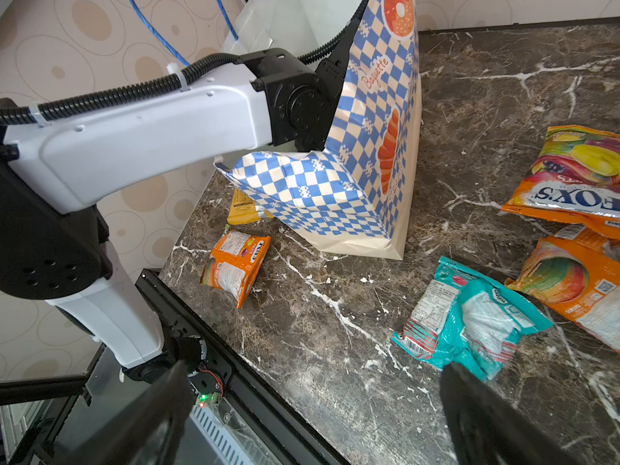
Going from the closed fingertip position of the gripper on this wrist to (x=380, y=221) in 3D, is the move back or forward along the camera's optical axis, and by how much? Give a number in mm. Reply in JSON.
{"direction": "forward", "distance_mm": 171}

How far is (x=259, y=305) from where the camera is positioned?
50.3 cm

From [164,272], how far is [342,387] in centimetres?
51.7

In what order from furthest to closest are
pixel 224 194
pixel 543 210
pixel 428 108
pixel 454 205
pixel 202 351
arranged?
pixel 224 194 → pixel 202 351 → pixel 428 108 → pixel 454 205 → pixel 543 210

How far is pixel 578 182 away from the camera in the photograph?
0.971ft

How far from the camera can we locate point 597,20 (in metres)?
0.395

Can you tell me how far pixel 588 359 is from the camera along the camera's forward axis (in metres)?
0.281

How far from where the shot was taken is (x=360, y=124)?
204mm

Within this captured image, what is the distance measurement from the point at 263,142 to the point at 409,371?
0.332 m

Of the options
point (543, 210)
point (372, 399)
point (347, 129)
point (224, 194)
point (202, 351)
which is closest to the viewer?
point (347, 129)

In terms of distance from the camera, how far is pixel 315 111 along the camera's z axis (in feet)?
0.803

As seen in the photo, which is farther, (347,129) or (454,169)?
(454,169)

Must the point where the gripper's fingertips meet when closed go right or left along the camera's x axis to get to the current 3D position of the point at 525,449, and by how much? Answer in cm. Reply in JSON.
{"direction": "right", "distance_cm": 4.6}

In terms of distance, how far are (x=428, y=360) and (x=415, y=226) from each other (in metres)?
0.183

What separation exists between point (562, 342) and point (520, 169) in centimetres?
21.8

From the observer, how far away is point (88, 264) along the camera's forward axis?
22.2cm

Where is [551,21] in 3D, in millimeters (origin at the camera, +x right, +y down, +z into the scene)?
(421, -343, 439)

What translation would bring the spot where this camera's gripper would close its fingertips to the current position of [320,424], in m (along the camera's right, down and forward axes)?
(0.013, 0.214, 0.290)

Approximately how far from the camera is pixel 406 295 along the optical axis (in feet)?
1.274

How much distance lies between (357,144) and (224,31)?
2.286 feet

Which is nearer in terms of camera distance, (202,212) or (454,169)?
(454,169)

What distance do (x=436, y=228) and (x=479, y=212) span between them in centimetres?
6.3

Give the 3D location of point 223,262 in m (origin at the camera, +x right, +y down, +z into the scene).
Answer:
(-0.173, 0.057, 0.525)

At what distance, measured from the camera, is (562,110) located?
0.372m

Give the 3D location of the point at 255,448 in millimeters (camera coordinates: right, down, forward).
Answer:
(-86, 320, 418)

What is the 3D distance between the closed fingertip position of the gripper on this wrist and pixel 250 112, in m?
0.198

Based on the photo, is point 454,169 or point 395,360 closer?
point 395,360
